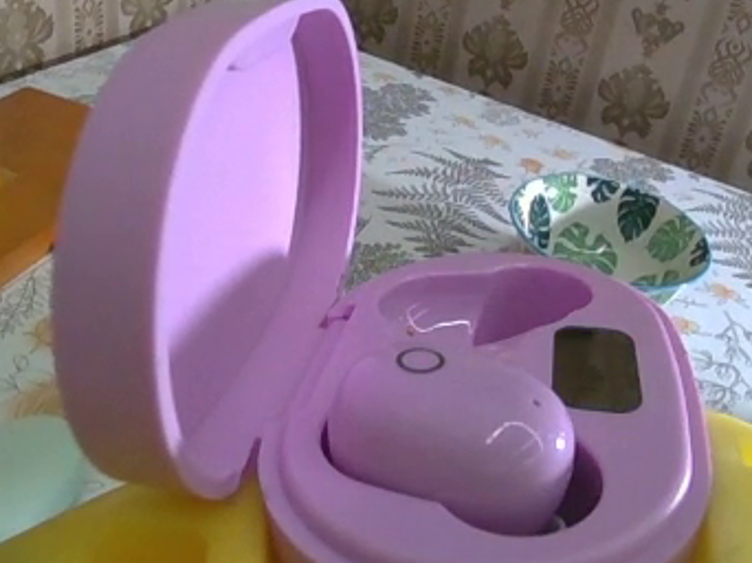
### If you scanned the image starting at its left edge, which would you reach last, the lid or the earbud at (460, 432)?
the earbud

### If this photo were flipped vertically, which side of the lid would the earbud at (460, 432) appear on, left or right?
right

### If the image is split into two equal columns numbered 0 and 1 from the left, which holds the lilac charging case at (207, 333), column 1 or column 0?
column 0

